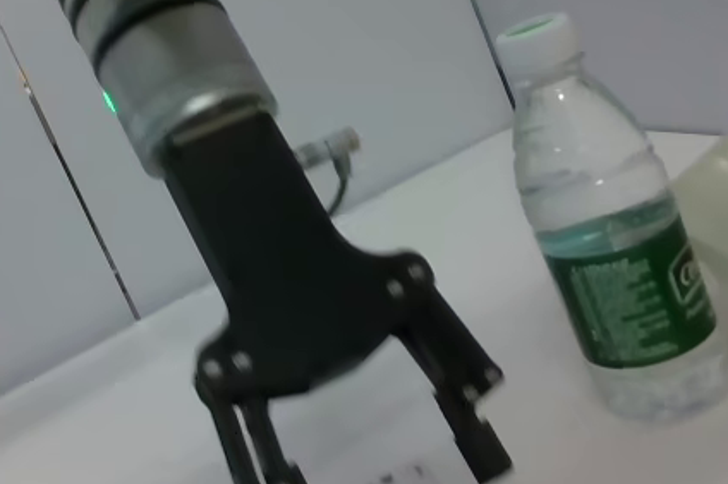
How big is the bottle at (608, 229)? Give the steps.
Physical size ≈ 18.0 cm
Edge pixels: (530, 21), (679, 416)
Size in pixels = √((679 - 530)² + (416 - 21)²) = 422 px
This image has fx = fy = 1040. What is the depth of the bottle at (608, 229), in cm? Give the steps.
Distance = focal length · physical size / size in pixels = 1040 · 18.0 / 422 = 44.4 cm
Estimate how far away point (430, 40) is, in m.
0.958
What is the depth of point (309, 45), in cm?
92.7
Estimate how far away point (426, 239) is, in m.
0.786
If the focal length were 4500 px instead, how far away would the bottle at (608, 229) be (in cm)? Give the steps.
Distance = focal length · physical size / size in pixels = 4500 · 18.0 / 422 = 191.9 cm
